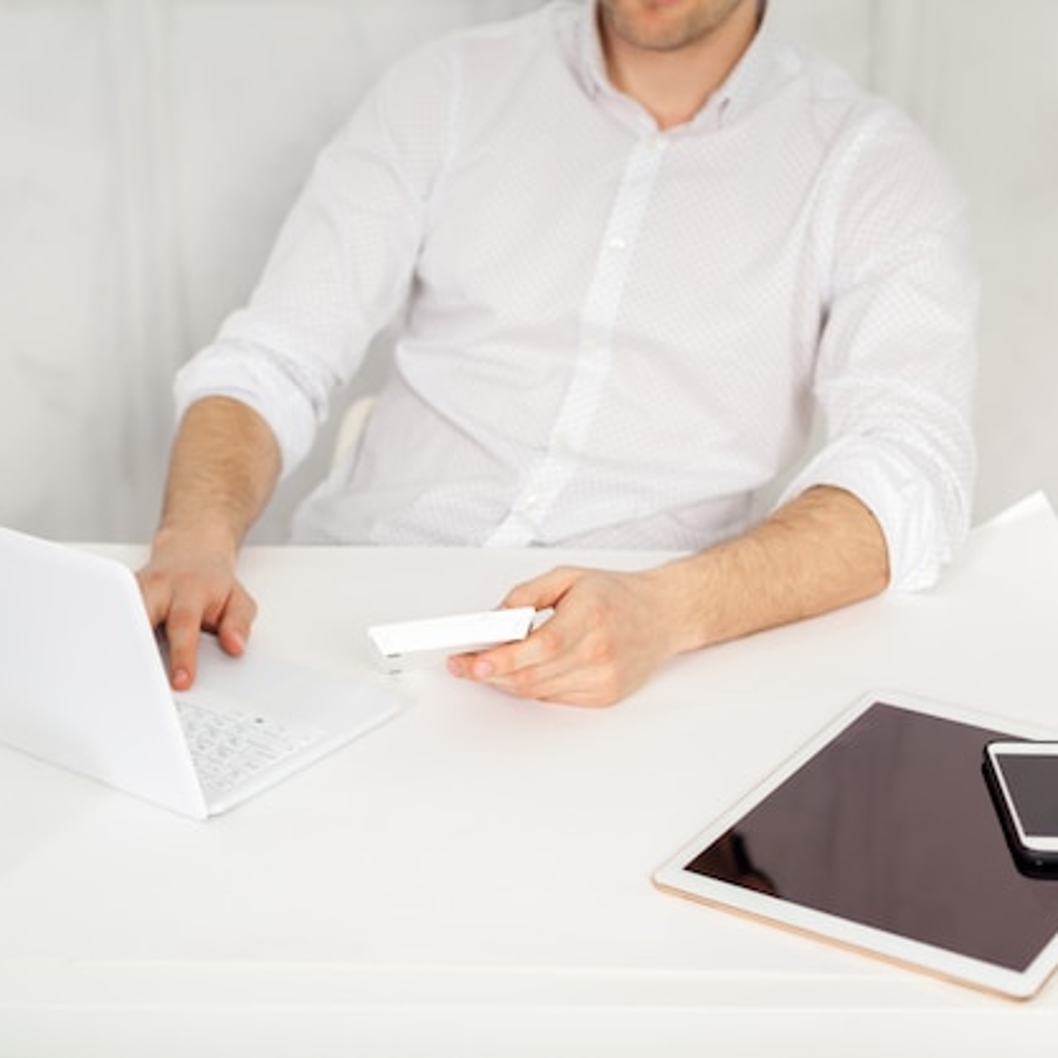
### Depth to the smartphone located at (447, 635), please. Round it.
1.8 m

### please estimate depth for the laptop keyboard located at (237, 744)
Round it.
1.7 m

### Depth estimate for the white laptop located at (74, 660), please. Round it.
1.7 m

